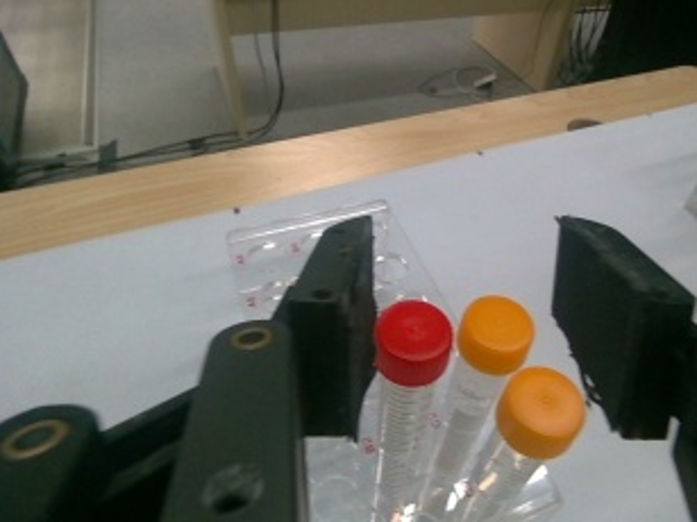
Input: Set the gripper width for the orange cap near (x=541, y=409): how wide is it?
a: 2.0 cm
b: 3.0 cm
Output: a
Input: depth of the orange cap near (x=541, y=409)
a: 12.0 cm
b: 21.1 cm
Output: a
